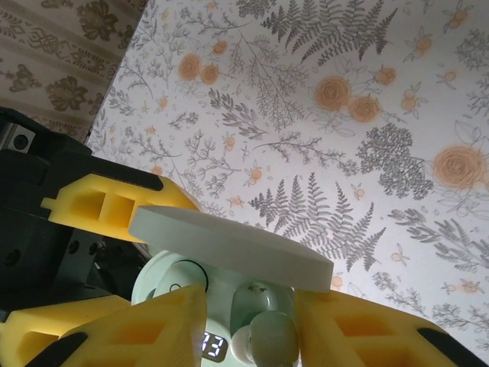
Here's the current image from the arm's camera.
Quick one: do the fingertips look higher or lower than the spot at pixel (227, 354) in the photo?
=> higher
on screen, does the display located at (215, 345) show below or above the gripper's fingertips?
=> below
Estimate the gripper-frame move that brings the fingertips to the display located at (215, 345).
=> left: 11 millimetres / down: 16 millimetres / back: 5 millimetres
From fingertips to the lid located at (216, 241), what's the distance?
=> 35 millimetres
